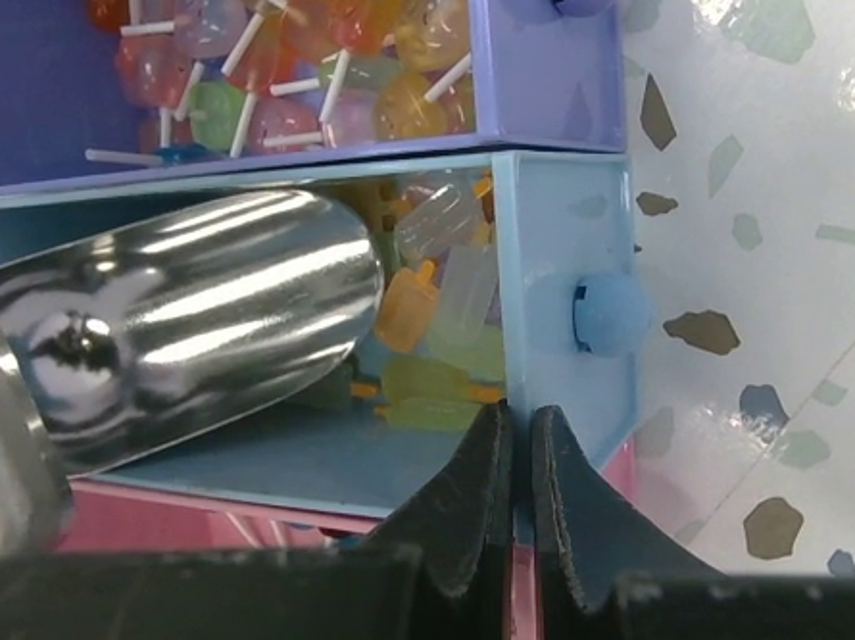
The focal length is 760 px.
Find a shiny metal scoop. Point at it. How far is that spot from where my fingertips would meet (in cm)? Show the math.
Where the fingertips would meet: pixel (523, 423), depth ≈ 14.9 cm
Shiny metal scoop: pixel (171, 325), depth ≈ 18.5 cm
Ahead = object depth - fingertip depth = 18.5 - 14.9 = 3.6 cm
Right of the fingertips ≈ -8.6 cm
Down from the fingertips ≈ -2.0 cm
Straight-line distance = sqrt(ahead^2 + right^2 + down^2) = sqrt(3.6^2 + (-8.6)^2 + (-2.0)^2) = 9.5 cm
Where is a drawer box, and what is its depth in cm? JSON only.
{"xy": [22, 95], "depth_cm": 21.6}
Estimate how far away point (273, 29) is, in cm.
21.6
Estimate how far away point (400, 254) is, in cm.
21.6
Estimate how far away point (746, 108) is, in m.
0.183
